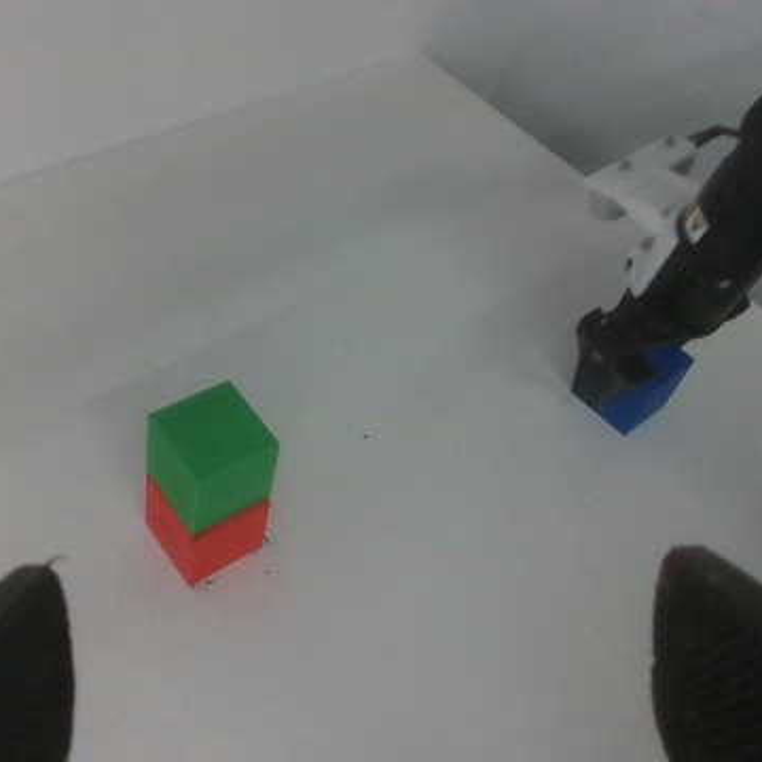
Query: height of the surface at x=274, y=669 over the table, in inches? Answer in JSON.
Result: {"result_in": 0.0}
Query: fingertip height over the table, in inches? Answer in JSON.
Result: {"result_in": 15.1}
